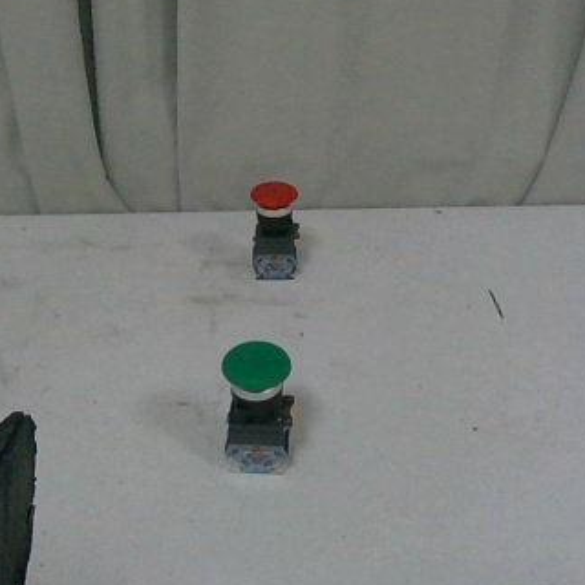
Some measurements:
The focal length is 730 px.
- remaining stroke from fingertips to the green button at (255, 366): 24.9 cm
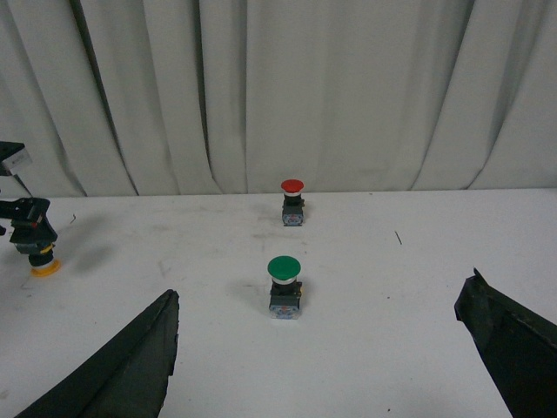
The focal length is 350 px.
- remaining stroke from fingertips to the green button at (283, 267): 24.8 cm
